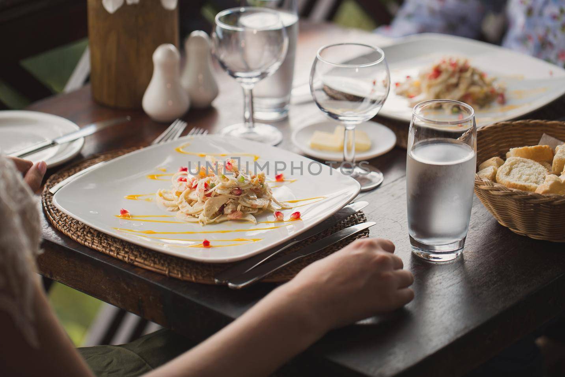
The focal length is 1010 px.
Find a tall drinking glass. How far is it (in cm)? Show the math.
Position in the image: (440, 177)
Endpoints: (436, 261), (444, 100)
Size in pixels = sqrt((444 - 436)**2 + (261 - 100)**2) = 161 px
True size ~ 15.1 cm
Depth = focal length * true size / size in pixels = 1010 * 15.1 / 161 = 94.7 cm
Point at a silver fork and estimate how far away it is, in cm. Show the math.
Position in the image: (161, 138)
Endpoints: (50, 189), (187, 123)
Size in pixels = sqrt((187 - 50)**2 + (189 - 123)**2) = 152 px
True size ~ 18.7 cm
Depth = focal length * true size / size in pixels = 1010 * 18.7 / 152 = 124.3 cm
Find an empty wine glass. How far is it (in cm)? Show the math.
Position in the image: (351, 95)
Endpoints: (345, 44), (364, 190)
Size in pixels = sqrt((364 - 345)**2 + (190 - 44)**2) = 147 px
True size ~ 15.7 cm
Depth = focal length * true size / size in pixels = 1010 * 15.7 / 147 = 107.9 cm
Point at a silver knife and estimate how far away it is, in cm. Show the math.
Position in the image: (289, 242)
Endpoints: (215, 280), (366, 202)
Size in pixels = sqrt((366 - 215)**2 + (280 - 202)**2) = 170 px
True size ~ 16.3 cm
Depth = focal length * true size / size in pixels = 1010 * 16.3 / 170 = 96.8 cm
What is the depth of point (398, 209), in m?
1.072
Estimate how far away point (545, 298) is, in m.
0.942
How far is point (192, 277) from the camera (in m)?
0.940
